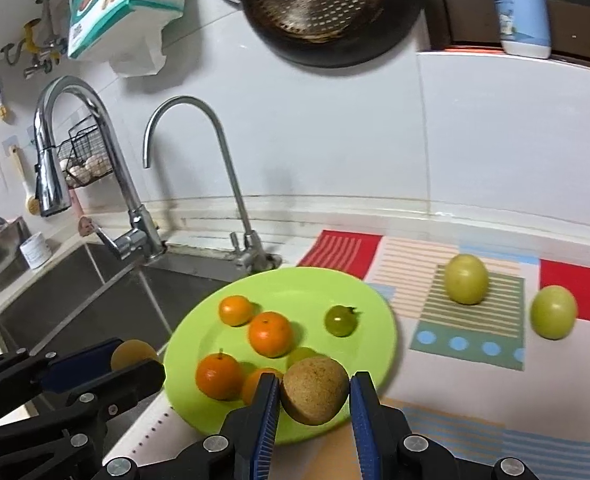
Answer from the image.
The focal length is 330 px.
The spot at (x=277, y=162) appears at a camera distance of 48 cm.
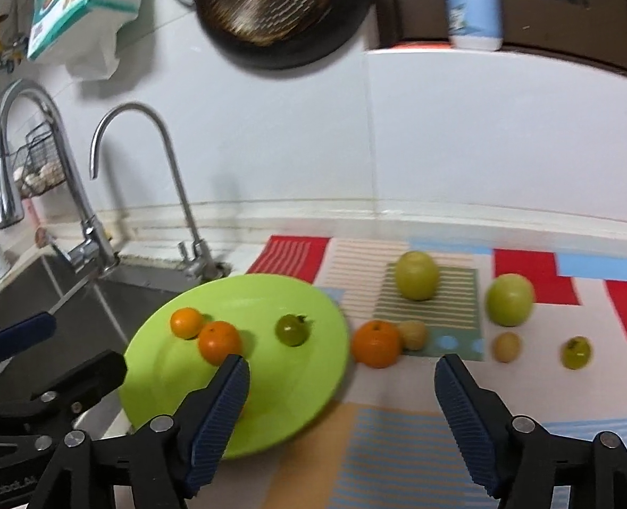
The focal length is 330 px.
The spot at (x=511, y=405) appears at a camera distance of 20 cm.
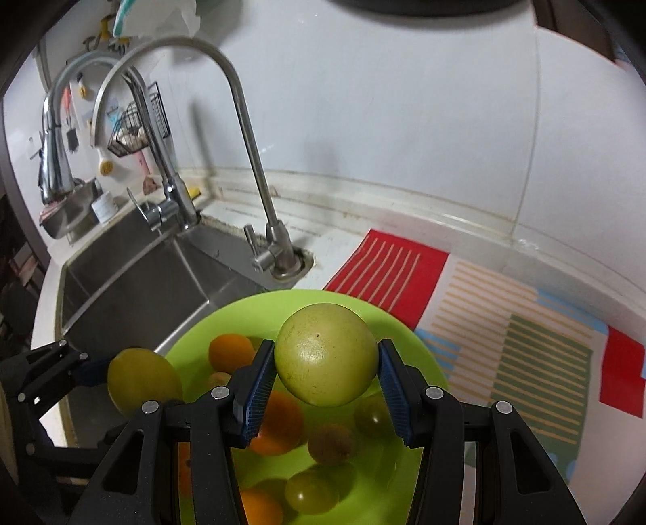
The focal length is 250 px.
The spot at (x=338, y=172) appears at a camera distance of 27 cm.
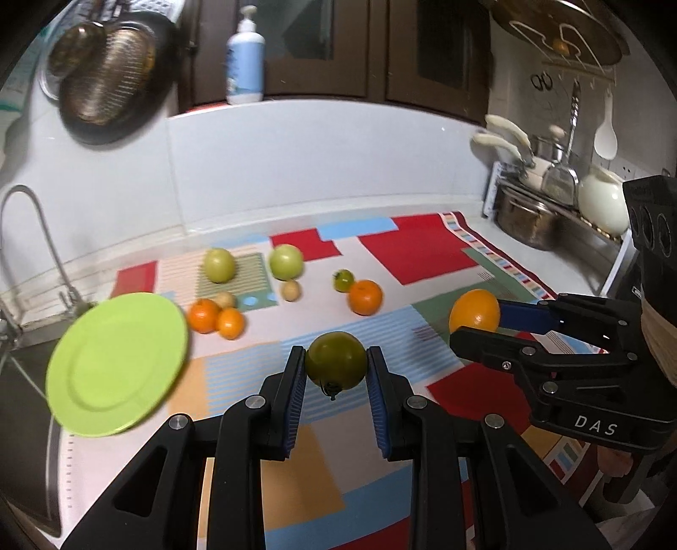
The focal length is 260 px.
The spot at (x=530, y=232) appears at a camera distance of 48 cm.
